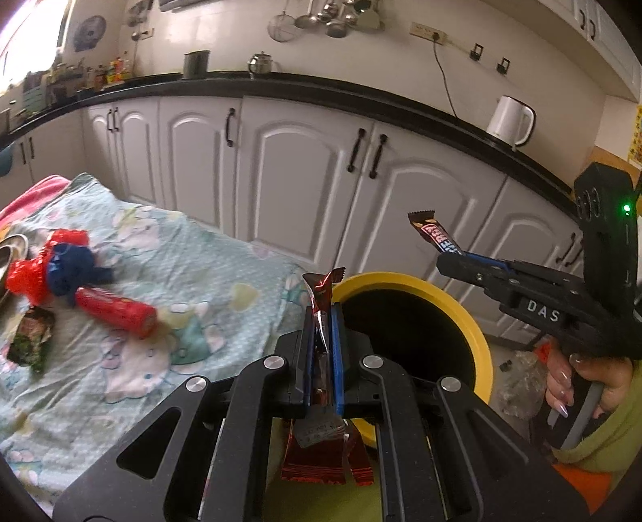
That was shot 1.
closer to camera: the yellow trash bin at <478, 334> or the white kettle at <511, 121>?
yellow trash bin

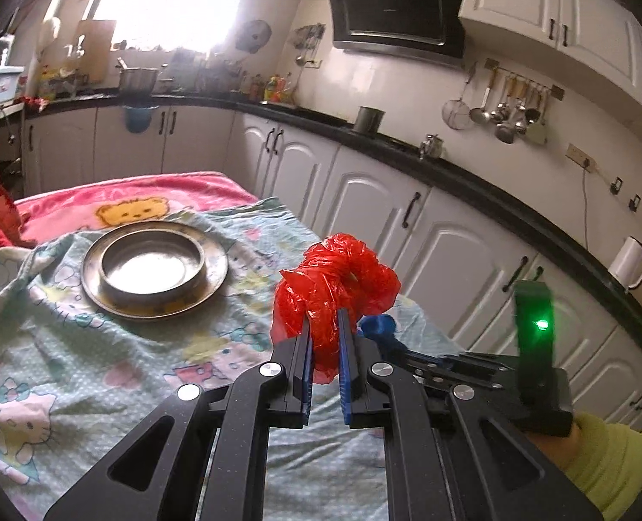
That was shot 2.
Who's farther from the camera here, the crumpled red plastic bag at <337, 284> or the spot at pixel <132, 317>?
spot at pixel <132, 317>

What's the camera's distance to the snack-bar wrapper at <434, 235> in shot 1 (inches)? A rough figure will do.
7

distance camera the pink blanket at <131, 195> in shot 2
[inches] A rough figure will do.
16

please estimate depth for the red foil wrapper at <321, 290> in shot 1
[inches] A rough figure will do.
5

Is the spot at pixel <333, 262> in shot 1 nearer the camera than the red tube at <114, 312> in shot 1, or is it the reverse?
red tube at <114, 312> in shot 1

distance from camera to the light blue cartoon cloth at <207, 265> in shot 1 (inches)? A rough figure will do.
10

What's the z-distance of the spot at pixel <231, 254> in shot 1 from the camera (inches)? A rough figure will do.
11

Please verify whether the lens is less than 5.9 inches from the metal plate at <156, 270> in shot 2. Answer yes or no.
No.

